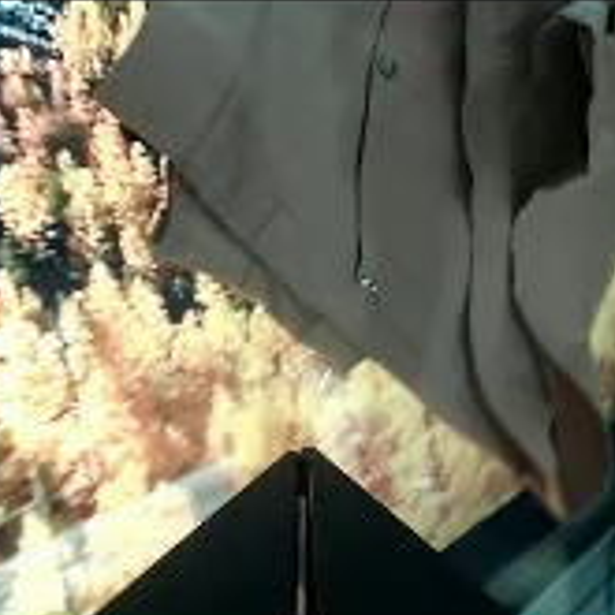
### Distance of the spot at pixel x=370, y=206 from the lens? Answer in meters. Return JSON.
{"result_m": 0.43}

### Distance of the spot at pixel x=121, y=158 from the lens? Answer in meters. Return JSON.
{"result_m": 0.35}

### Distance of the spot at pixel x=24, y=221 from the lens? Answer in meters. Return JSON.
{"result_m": 0.32}

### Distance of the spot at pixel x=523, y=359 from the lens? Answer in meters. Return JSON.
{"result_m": 0.52}

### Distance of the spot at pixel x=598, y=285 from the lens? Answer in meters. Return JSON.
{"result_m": 0.55}

